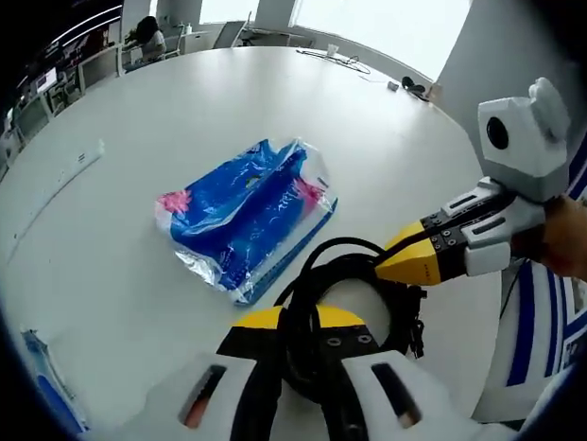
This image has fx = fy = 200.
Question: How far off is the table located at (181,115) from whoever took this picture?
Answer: about 23.3 cm

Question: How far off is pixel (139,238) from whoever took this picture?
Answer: about 12.9 cm

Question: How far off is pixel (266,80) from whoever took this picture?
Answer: about 36.6 cm

